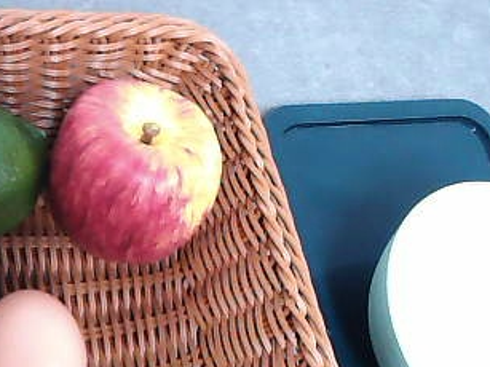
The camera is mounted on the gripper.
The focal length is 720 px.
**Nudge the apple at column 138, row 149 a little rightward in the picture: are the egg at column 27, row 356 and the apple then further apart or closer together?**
further apart

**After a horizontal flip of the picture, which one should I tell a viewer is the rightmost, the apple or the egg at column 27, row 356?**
the egg

